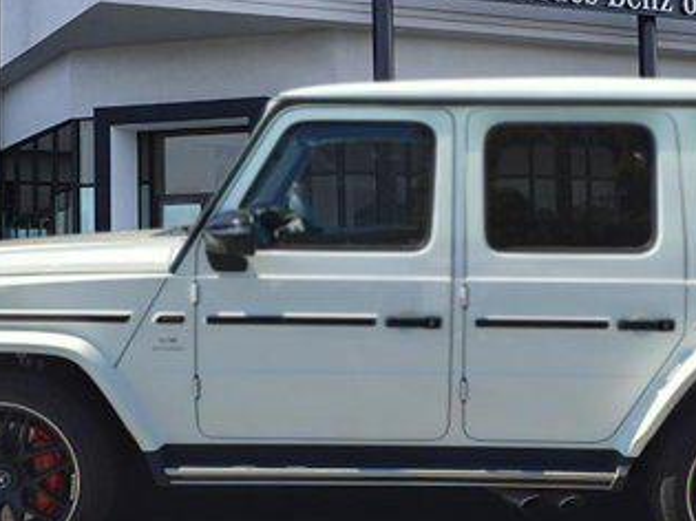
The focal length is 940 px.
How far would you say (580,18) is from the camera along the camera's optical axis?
1642 cm

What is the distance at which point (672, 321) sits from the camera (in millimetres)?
3792

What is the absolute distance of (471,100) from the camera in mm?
3947

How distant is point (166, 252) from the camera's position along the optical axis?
404 cm

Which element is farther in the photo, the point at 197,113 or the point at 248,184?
the point at 197,113

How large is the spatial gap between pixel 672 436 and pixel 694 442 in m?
0.09

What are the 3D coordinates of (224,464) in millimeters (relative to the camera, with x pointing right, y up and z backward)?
(-513, -853, -3913)

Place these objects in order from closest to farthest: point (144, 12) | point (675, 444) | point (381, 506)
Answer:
point (675, 444) → point (381, 506) → point (144, 12)

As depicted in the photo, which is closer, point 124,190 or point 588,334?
point 588,334

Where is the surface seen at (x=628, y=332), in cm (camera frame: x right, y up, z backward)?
(115, -30, -379)

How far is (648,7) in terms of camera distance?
16.2 metres

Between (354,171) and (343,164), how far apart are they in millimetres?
57

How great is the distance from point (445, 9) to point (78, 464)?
12.8 metres

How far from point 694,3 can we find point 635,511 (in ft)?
45.2

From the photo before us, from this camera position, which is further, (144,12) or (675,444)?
(144,12)

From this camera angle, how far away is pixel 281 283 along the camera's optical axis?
3.89m

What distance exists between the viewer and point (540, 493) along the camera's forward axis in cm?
381

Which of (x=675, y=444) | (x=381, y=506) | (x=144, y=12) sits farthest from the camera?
(x=144, y=12)

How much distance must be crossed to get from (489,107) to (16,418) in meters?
2.39

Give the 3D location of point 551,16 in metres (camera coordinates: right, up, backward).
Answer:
(3.52, 4.21, -16.19)

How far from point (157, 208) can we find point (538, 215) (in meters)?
13.1

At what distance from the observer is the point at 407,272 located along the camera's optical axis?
3.87 metres

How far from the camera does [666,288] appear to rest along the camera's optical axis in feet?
12.5
